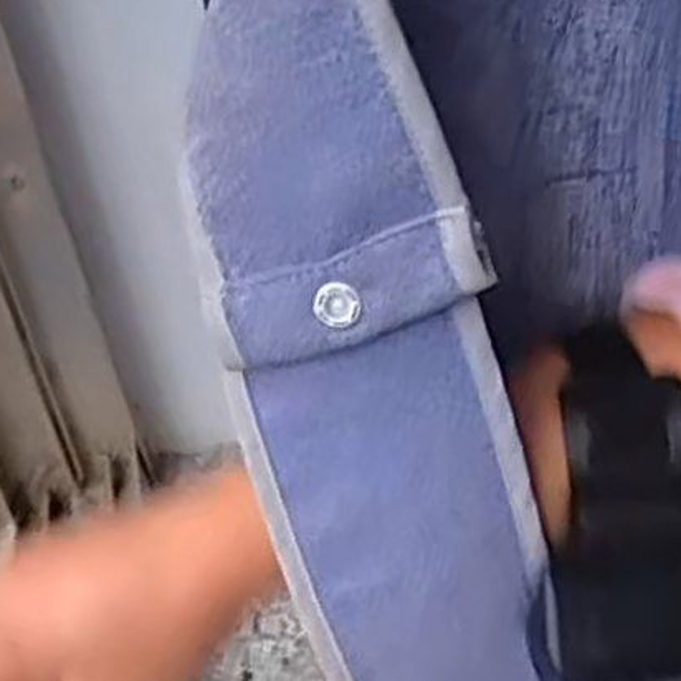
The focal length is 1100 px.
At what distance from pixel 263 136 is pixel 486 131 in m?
0.09

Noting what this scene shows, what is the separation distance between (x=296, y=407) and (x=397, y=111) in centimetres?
8.7

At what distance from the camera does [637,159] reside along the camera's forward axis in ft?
1.09

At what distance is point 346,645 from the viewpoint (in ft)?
1.06

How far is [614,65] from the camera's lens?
0.31 metres

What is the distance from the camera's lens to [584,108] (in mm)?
322

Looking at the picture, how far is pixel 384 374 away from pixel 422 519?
0.05 m

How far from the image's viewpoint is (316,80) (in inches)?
9.97

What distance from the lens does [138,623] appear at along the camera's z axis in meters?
0.31

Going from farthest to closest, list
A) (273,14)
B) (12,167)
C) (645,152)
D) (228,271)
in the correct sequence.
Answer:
(12,167)
(645,152)
(228,271)
(273,14)

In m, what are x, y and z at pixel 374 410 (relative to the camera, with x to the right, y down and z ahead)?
(0.009, 0.019, 0.294)

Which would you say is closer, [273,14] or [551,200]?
[273,14]

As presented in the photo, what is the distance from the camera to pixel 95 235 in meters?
0.52

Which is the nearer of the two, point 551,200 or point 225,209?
point 225,209

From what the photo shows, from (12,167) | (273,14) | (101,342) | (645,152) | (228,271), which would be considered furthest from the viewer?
(101,342)

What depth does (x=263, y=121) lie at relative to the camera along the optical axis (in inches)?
10.30

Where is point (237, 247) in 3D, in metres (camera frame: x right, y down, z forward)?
(-0.026, -0.023, 0.276)

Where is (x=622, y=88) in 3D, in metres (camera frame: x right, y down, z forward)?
(0.082, -0.073, 0.316)

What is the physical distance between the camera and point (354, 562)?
0.31 metres

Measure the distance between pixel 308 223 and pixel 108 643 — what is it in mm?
133

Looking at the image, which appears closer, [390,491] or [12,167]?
[390,491]

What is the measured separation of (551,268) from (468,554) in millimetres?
103

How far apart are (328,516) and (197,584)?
44 mm
